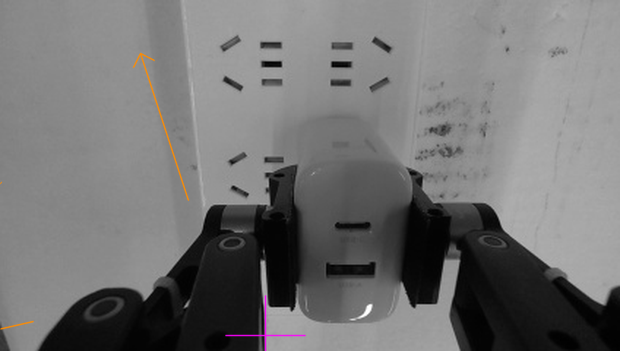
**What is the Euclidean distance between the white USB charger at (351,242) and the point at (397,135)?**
Approximately 5.6 centimeters.

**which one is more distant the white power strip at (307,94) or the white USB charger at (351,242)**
The more distant is the white power strip.

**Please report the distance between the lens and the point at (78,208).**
16.2 centimeters, roughly.

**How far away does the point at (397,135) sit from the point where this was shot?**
It's roughly 12.4 centimeters from the lens.

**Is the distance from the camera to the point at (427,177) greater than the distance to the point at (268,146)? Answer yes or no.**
yes

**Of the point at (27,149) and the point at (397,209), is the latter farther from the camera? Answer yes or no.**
no

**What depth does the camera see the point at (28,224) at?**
16.4 centimeters from the camera.

